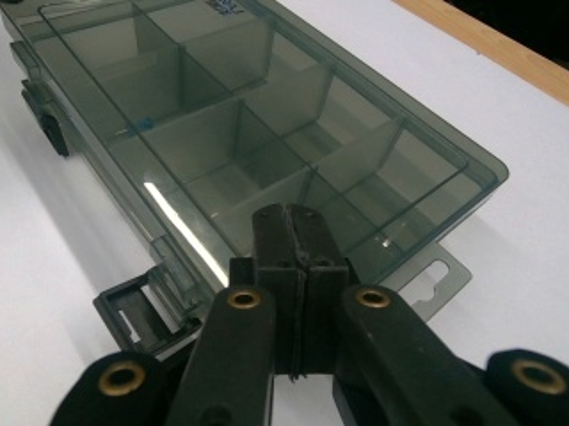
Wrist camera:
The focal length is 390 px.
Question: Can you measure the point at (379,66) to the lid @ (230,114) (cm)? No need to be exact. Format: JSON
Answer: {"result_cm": 16}

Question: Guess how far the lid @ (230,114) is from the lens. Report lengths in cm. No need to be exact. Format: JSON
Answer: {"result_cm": 17}

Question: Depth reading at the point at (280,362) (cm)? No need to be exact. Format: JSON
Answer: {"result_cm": 8}

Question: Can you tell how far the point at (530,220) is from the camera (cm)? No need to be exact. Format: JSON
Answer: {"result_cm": 22}

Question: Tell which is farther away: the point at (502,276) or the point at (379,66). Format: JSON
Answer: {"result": "point at (379,66)"}

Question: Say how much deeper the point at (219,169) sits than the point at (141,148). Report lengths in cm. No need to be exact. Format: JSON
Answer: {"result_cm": 6}

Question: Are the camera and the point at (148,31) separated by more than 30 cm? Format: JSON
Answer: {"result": false}

